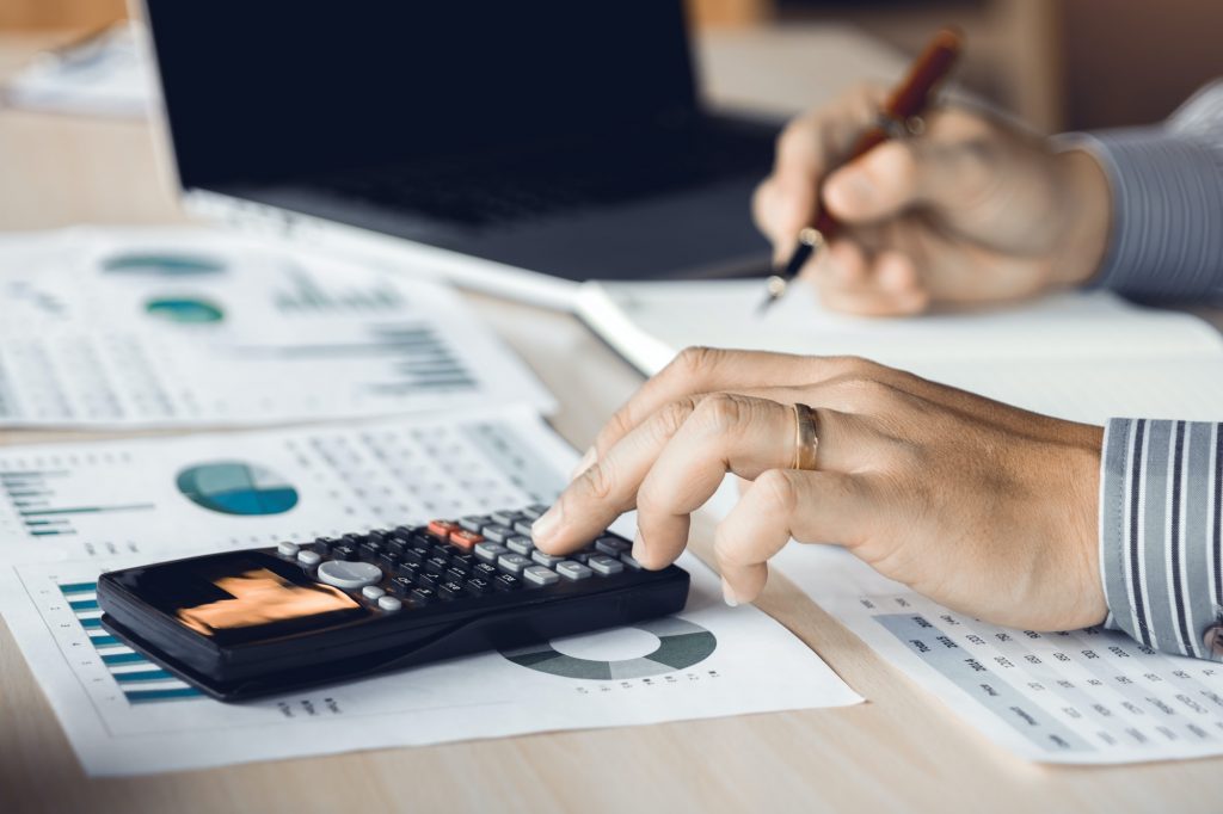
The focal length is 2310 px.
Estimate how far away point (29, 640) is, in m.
0.551
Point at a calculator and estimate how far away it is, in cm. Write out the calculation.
Position in the image: (376, 603)
Opposite edges: (103, 622), (684, 573)
Size in pixels = sqrt((684 - 103)^2 + (622 - 573)^2) = 583 px
Actual size ≈ 14.1 cm
Distance from the camera = focal length * actual size / size in pixels = 2310 * 14.1 / 583 = 55.9 cm
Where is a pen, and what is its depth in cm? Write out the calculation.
Position in the image: (871, 139)
Opposite edges: (759, 312), (957, 31)
Size in pixels = sqrt((957 - 759)^2 + (312 - 31)^2) = 344 px
Actual size ≈ 13.2 cm
Distance from the camera = focal length * actual size / size in pixels = 2310 * 13.2 / 344 = 88.6 cm
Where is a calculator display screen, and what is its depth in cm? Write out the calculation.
Position in the image: (244, 598)
Opposite edges: (139, 589), (366, 610)
Size in pixels = sqrt((366 - 139)^2 + (610 - 589)^2) = 228 px
Actual size ≈ 5.4 cm
Distance from the camera = focal length * actual size / size in pixels = 2310 * 5.4 / 228 = 54.7 cm
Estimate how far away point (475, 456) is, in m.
0.693
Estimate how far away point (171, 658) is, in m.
0.537
